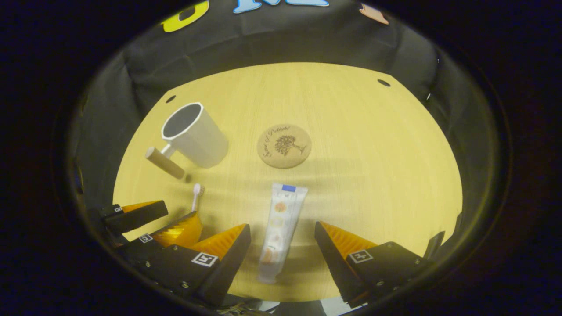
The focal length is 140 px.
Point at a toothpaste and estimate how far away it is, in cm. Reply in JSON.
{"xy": [274, 253], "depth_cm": 14.8}
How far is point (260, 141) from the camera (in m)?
0.255
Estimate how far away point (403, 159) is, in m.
0.208
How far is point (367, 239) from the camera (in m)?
0.161
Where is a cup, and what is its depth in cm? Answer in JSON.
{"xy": [192, 134], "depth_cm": 15.6}
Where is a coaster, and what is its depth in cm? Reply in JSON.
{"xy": [283, 143], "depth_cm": 24.7}
